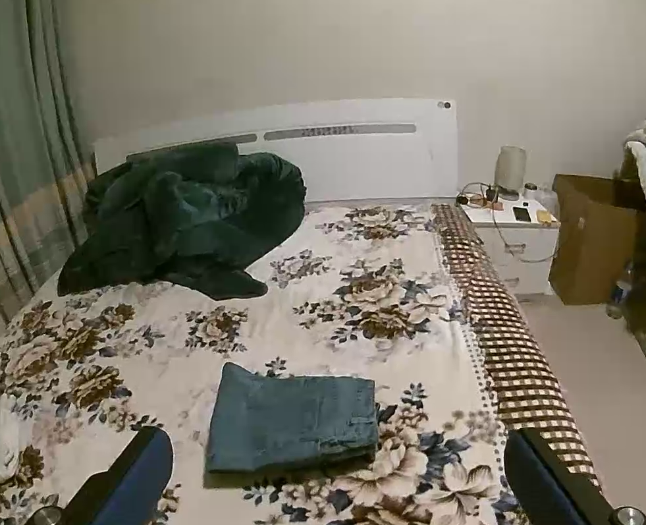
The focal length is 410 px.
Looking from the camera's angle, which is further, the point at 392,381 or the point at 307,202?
the point at 307,202

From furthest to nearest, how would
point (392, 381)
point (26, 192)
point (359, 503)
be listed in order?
point (26, 192), point (392, 381), point (359, 503)

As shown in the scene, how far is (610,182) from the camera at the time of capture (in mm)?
1778

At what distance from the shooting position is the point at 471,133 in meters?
1.750

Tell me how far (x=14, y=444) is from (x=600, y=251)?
7.496 feet

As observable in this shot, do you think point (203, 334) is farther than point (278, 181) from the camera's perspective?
No

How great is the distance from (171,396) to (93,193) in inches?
55.91

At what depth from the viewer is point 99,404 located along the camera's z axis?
32.77 inches

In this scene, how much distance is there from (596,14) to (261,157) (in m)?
1.825

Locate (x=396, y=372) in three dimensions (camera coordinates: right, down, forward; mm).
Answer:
(164, 244, 873)

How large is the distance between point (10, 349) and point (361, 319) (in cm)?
115.7

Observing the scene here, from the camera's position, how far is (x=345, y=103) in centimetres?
170.9

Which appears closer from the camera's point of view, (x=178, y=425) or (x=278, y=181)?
(x=178, y=425)

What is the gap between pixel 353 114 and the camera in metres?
1.726

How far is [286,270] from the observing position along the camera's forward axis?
4.355 ft

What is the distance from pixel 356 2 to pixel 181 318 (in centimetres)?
148.3

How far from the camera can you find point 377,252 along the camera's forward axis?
1.380 metres

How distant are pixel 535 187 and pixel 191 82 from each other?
68.32 inches

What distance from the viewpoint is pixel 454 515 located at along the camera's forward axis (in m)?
0.552

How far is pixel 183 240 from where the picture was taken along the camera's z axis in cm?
128.1

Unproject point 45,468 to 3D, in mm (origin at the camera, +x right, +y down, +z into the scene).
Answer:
(-629, 432, 660)

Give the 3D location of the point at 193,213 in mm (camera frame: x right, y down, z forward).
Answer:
(-438, -172, 1331)

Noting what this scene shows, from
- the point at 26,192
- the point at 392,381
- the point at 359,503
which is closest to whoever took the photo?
the point at 359,503
